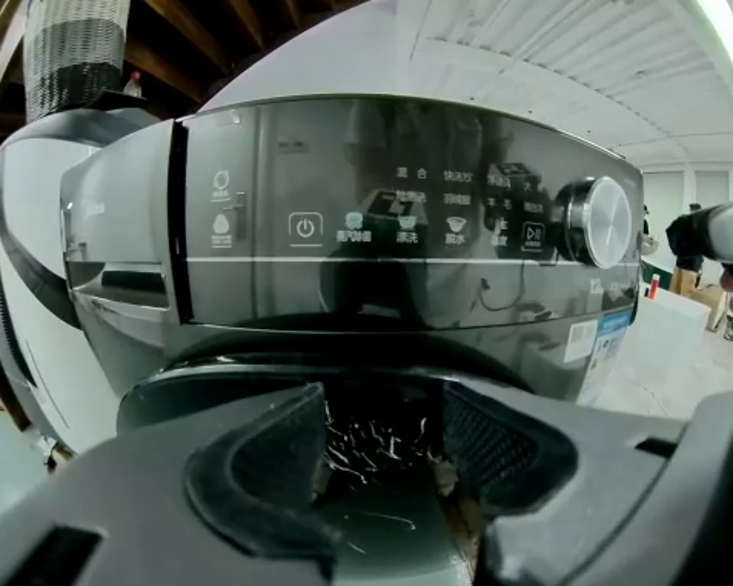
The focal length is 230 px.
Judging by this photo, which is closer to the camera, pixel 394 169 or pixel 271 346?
pixel 394 169

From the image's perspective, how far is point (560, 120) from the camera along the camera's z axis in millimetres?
2483

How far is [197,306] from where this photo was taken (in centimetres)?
13.6

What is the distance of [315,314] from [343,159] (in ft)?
0.293

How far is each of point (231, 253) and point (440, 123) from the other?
141 mm

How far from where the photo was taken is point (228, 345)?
144 millimetres

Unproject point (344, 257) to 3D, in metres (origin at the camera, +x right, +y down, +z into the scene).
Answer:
(-0.012, -0.020, 0.128)

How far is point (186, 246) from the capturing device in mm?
124

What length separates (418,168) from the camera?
0.114 metres

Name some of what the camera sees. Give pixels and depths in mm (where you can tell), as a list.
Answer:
- woven basket (77, 39)
- control panel (403, 217): 121 mm
- round door (255, 354)

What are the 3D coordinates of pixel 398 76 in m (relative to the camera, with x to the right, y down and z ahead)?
(0.212, -1.604, 1.293)

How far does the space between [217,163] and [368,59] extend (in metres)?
1.835

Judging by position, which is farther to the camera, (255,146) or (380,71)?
(380,71)

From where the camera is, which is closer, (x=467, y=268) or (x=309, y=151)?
(x=309, y=151)

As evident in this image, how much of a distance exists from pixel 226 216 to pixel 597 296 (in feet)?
0.901

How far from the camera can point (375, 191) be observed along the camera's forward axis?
0.117 meters

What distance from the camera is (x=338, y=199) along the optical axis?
0.387 ft

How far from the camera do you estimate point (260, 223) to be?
0.121 metres
